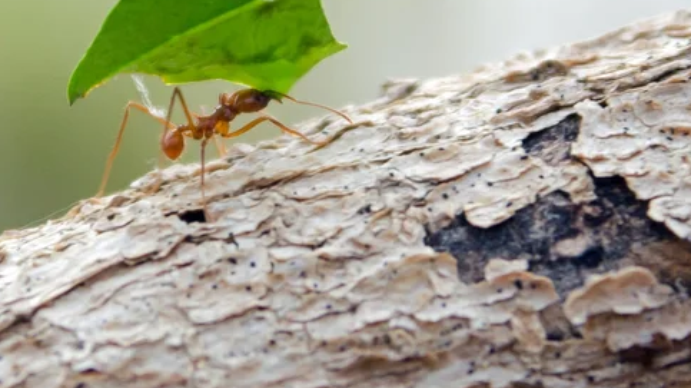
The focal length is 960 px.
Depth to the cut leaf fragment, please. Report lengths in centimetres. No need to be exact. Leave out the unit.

5

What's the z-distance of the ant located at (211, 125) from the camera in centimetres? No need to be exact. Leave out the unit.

7

